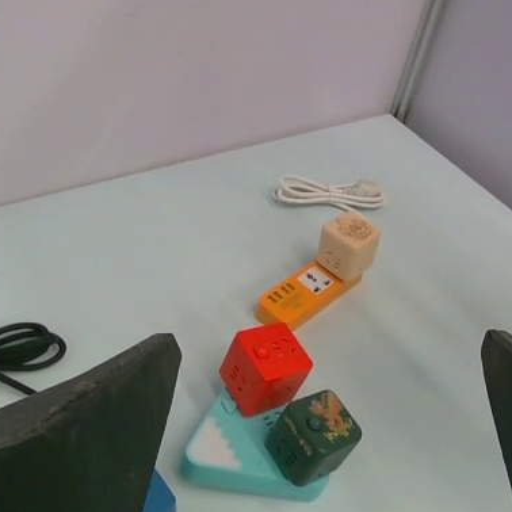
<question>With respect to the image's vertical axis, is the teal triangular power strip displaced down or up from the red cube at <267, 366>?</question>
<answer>Down</answer>
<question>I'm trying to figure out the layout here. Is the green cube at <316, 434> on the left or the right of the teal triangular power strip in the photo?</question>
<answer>Right</answer>
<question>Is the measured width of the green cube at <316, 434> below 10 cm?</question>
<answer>Yes</answer>
